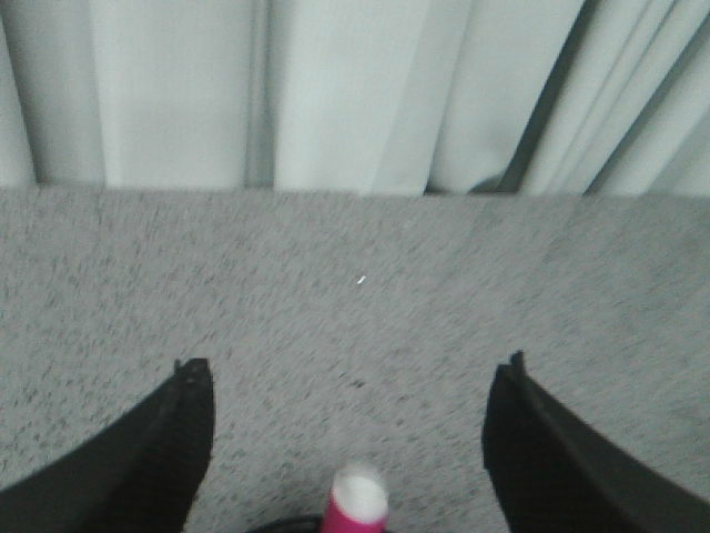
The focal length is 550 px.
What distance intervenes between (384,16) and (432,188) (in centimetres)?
19.2

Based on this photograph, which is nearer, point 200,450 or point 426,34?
point 200,450

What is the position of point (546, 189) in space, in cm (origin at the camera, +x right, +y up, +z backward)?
(17.6, 5.1, -50.6)

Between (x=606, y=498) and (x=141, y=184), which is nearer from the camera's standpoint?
(x=606, y=498)

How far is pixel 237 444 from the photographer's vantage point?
0.843ft

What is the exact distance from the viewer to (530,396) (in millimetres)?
96

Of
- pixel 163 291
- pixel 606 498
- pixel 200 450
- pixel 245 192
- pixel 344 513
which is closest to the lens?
pixel 606 498

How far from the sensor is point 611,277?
1.415ft

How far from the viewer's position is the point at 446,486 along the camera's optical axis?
0.268 metres

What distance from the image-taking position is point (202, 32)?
1.017 feet

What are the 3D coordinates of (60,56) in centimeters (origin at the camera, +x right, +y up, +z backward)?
(-16.2, 10.3, -30.4)

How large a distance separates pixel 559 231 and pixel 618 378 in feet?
0.475

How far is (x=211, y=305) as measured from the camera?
1.022ft

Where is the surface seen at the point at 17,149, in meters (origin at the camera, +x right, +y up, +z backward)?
(-0.201, 0.056, -0.327)

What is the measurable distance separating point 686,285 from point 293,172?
12.96 inches

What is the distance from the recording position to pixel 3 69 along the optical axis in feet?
0.958

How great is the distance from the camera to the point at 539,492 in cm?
8.8

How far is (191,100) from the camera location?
33.4cm

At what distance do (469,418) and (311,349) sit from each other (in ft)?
0.310

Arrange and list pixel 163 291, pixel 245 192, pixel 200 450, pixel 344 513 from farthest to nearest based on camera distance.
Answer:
pixel 245 192, pixel 163 291, pixel 344 513, pixel 200 450

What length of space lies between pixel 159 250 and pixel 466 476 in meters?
0.215

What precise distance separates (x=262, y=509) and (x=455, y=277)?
202 mm
